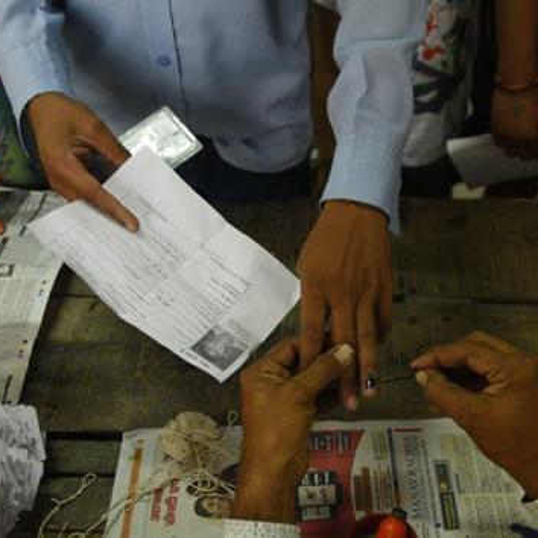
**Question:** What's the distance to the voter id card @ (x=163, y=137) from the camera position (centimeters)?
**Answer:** 90.0

